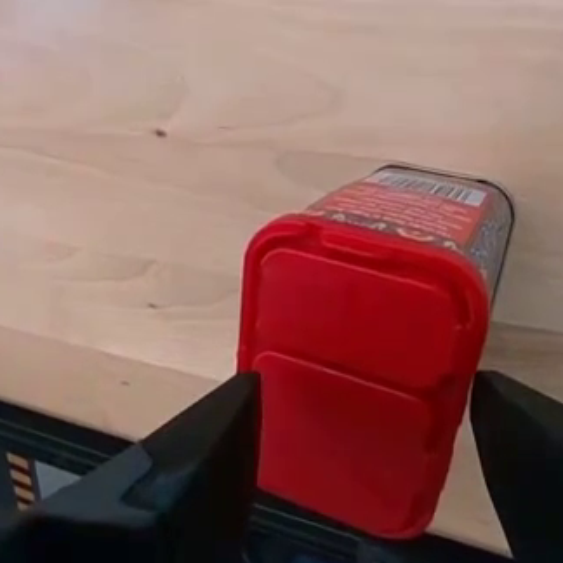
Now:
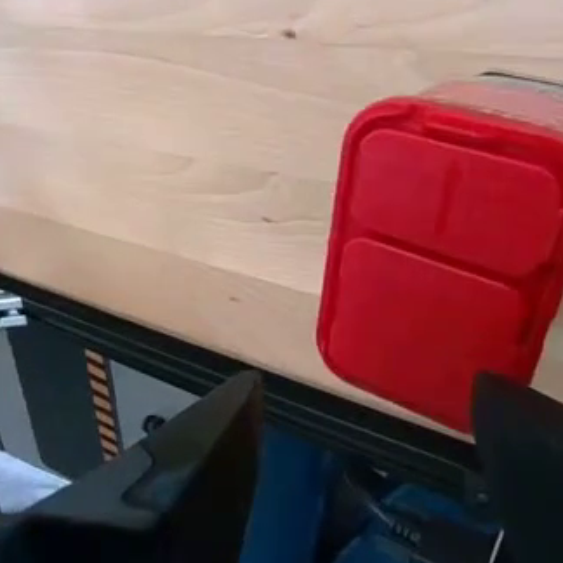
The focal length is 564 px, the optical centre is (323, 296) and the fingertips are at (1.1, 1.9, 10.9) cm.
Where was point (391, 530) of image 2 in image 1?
out of view
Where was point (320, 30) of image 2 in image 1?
[189, 131]
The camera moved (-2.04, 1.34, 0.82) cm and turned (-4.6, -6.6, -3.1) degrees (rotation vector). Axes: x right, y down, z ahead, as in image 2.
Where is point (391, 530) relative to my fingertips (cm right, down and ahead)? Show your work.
Same point in image 1: out of view, so can't triangulate
Depth ≈ 22.0 cm
Right of the camera = (x − centre x) × depth / focal length = (391 − 323) × 22.0 / 564 = 2.7 cm
Down from the camera = (y − centre y) × depth / focal length = (530 − 296) × 22.0 / 564 = 9.1 cm
From the fingertips = (right, down, depth) − fingertips = (2.7, 9.1, 22.0) − (1.1, 1.9, 10.9) = (1.6, 7.2, 11.1) cm
Between the fingers? no
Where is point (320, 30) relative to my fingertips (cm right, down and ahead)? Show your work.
Same point in image 1: (189, 131)
Lens distortion: small
Corrected for the turn = (189, 131) rotated by (4.6, 6.6, 3.1) degrees = (264, 79)
Shift in x = 264 − 320 = -56 px
Pixels from centre = 264 − 323 = -59 px
Depth = (focal length × move right − pixels from centre × move ahead) / shift = (564 × (-2.04) − (-59) × 0.82) / (-56) = (-1150.56 − (-48.38)) / (-56) = -1102.18 / (-56) = 19.7 cm
Right of the camera = (x − centre x) × depth / focal length = (320 − 323) × 19.7 / 564 = -0.1 cm
Down from the camera = (y − centre y) × depth / focal length = (30 − 296) × 19.7 / 564 = -9.3 cm
From the fingertips = (right, down, depth) − fingertips = (-0.1, -9.3, 19.7) − (1.1, 1.9, 10.9) = (-1.2, -11.2, 8.8) cm
Between the fingers? no
